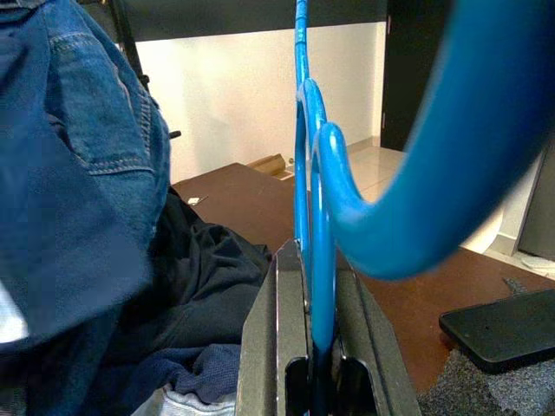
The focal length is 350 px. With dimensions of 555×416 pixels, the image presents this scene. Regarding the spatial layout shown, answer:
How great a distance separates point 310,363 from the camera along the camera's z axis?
0.220ft

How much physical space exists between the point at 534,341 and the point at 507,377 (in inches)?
1.76

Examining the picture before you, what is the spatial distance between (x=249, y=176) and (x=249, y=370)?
2.322 feet

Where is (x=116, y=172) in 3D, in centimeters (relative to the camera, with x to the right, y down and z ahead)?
(-9.0, -1.7, 19.6)

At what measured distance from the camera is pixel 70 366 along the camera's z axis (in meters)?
0.16

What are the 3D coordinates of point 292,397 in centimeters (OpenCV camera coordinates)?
(0.3, 3.6, 6.5)

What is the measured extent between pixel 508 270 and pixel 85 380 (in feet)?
1.36

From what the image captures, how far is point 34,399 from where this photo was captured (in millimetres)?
158

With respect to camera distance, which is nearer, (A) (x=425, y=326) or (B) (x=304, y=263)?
(B) (x=304, y=263)

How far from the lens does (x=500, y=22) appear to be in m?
0.03

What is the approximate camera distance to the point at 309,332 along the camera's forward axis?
0.07 m

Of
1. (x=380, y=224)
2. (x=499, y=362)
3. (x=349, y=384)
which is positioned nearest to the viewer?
(x=380, y=224)

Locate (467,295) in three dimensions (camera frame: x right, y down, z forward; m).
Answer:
(0.195, 0.095, 0.358)

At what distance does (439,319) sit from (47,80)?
0.34 metres

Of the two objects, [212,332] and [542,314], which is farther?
[542,314]

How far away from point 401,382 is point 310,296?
23mm

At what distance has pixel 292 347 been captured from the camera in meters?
0.07

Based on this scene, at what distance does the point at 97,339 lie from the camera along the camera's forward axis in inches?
6.68

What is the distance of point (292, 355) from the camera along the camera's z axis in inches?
2.56

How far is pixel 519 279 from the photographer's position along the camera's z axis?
14.78 inches

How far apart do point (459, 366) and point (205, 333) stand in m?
0.21

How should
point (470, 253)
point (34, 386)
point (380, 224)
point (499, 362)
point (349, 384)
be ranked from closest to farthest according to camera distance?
point (380, 224), point (349, 384), point (34, 386), point (499, 362), point (470, 253)

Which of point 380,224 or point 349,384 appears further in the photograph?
point 349,384
